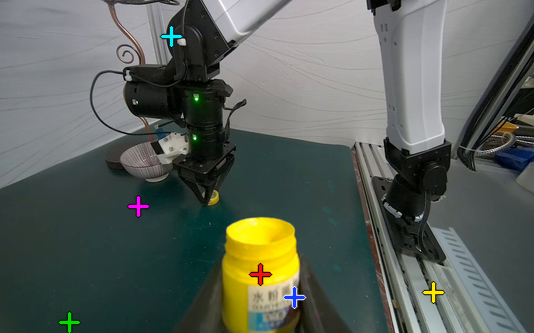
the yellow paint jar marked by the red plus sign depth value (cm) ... 6.8
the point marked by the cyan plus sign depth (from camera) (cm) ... 21.2
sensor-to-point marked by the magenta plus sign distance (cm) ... 34.9
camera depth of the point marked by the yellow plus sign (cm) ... 25.3
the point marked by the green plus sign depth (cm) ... 20.5
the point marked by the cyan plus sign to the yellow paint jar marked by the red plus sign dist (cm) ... 24.7
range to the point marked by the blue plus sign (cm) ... 7.1
